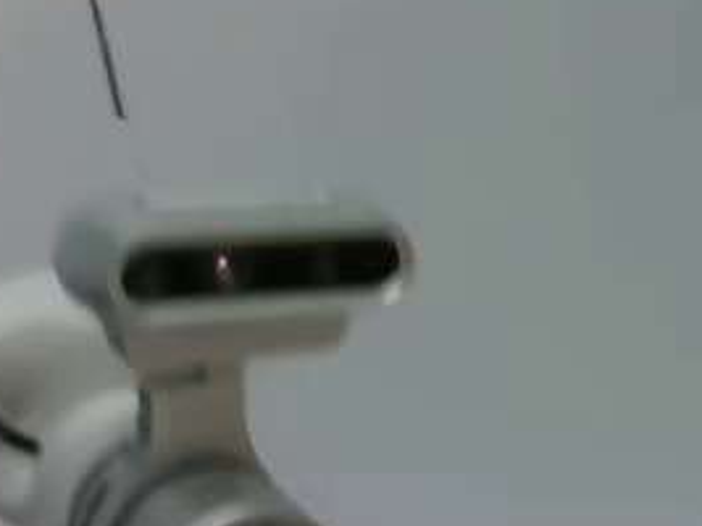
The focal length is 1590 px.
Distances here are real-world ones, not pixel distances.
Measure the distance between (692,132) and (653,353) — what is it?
139mm

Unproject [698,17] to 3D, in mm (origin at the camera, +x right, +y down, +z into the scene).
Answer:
(215, -153, 967)

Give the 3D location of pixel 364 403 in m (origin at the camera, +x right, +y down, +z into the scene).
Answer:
(0.008, 0.081, 0.922)

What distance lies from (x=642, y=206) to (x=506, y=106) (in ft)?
0.344

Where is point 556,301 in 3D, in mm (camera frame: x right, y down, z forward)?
(122, 23, 945)

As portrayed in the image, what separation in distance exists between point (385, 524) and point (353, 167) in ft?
0.675

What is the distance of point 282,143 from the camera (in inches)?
36.11

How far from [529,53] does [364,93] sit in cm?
10.5

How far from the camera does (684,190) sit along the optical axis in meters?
0.962

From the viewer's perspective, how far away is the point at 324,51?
92.3 cm

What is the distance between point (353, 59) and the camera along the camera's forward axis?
0.926 m

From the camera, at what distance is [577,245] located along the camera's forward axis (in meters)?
0.948

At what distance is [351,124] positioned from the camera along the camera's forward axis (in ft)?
3.034

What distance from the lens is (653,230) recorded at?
3.141 feet

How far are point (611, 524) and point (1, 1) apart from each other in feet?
1.506

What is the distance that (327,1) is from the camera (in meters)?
0.924

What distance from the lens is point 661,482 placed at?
953mm

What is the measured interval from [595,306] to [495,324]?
0.063 meters
